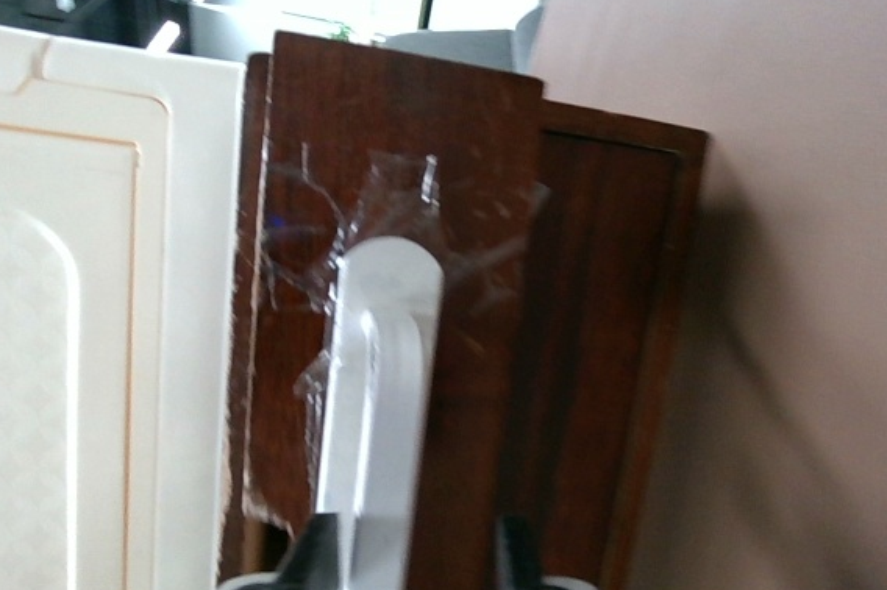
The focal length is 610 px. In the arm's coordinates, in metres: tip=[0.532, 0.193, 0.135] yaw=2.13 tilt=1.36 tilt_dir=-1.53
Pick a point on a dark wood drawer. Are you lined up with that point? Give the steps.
Dark wood drawer: at (467, 326)
Where the gripper would land if lowered straight down: (844, 509)
Gap right in the image ~ -0.027 m
Gap up in the image ~ 0.064 m
Image right, in the arm's axes = (cos(yaw), sin(yaw)) = (cos(2.13), sin(2.13)) = (-0.531, 0.848)
Image up, in the arm's axes = (-sin(yaw), cos(yaw)) = (-0.848, -0.531)
Move = gap right * image right + gap up * image up = -0.027 * (-0.531, 0.848) + 0.064 * (-0.848, -0.531) = (-0.040, -0.057) m
Target = tip + move = (0.532, 0.193) + (-0.040, -0.057) = (0.492, 0.136) m
Distance to move = sqrt((-0.040)**2 + (-0.057)**2) = 0.070 m
Lined up (within 0.02 m)? 0.070 >= 0.02, so no
